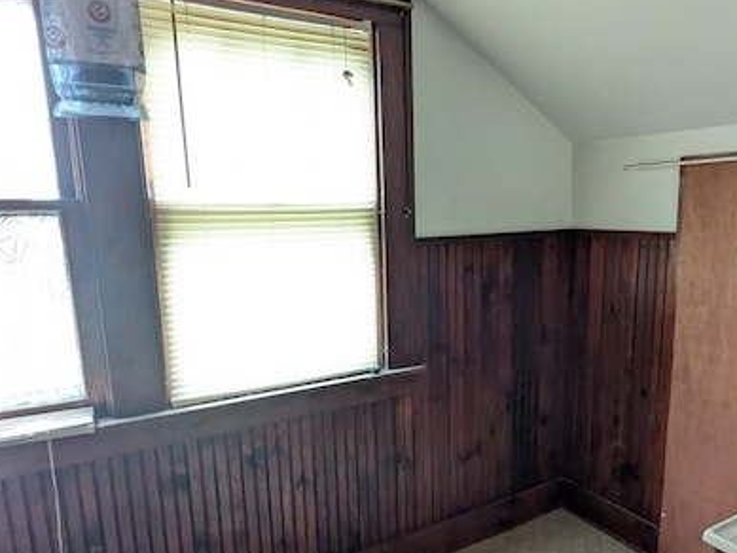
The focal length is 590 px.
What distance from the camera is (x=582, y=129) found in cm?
253

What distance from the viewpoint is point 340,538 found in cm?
229

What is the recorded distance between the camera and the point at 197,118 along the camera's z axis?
197 centimetres

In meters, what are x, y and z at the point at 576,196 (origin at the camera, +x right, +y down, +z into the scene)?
(0.97, -0.37, 2.67)

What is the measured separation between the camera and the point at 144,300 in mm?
1899

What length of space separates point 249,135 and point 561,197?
1.43m

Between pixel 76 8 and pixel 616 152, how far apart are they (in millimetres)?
1976

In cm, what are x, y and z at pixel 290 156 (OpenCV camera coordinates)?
(-26, -41, 212)

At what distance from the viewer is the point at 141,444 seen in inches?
74.7

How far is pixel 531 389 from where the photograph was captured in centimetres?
269

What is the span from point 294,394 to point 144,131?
0.98 m

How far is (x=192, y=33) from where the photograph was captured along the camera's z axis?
1948 millimetres

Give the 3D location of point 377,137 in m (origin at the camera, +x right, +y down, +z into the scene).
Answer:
(0.05, -0.51, 2.23)

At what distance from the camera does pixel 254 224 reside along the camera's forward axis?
6.81 ft

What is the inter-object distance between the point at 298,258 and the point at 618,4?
1.30 m

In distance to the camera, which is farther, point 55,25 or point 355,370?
point 355,370

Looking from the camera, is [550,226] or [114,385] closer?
[114,385]

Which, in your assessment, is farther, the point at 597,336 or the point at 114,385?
the point at 597,336

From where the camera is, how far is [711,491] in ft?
6.81

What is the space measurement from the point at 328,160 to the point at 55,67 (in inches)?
33.0

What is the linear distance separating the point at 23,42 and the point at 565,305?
7.37 feet

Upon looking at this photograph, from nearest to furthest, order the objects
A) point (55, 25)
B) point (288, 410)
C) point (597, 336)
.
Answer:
point (55, 25) → point (288, 410) → point (597, 336)

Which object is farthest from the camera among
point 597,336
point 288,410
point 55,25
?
point 597,336
